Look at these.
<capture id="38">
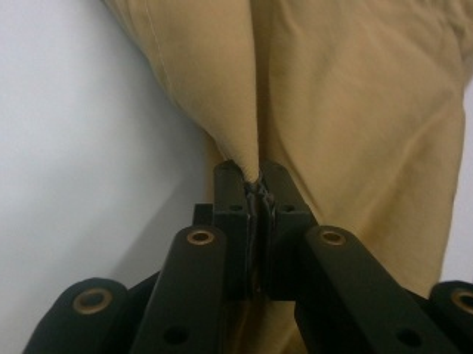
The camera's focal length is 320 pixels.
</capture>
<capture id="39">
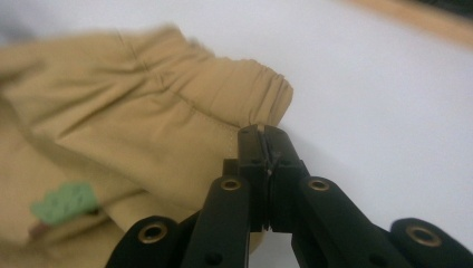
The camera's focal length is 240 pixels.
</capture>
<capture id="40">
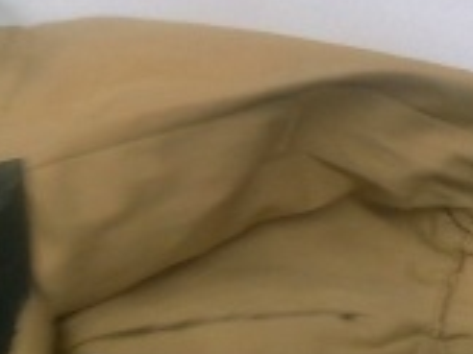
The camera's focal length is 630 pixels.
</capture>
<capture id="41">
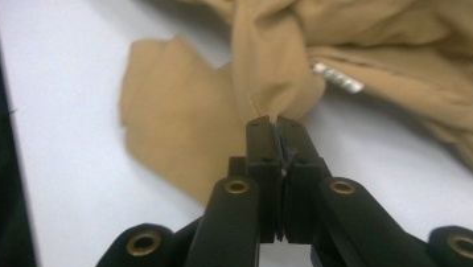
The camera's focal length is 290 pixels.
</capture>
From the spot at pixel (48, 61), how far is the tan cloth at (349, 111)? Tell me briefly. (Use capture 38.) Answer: 5.5 inches
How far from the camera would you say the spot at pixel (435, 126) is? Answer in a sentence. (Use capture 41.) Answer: The camera is 6.4 inches from the spot at pixel (435, 126).
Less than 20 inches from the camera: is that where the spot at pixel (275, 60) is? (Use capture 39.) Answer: Yes
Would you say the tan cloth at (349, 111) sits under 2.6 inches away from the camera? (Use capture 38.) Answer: No
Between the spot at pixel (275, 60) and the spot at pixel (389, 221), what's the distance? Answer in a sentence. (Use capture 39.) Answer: They're about 6.9 inches apart.
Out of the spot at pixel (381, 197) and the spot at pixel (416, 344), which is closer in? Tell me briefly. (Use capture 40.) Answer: the spot at pixel (416, 344)
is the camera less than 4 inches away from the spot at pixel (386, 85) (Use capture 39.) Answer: No
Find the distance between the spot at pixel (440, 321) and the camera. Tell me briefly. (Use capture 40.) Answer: 7.3 inches, roughly.
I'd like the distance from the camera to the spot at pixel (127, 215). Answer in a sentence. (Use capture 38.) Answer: It's roughly 4.9 inches from the lens.
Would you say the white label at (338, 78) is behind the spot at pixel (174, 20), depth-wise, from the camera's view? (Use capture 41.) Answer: No
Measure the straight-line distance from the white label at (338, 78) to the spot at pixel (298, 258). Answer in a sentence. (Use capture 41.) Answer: That's roughly 3.7 inches.
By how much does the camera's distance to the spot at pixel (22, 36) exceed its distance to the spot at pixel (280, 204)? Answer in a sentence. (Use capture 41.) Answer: Depth difference is 5.3 inches.
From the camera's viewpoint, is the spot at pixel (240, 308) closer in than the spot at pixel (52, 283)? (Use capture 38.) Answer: Yes
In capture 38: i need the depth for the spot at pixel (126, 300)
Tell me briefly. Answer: 2.3 inches.
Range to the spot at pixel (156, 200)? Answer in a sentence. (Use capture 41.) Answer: That's 6.2 inches.
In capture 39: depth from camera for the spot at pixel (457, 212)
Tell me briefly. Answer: Somewhere near 7.0 inches.
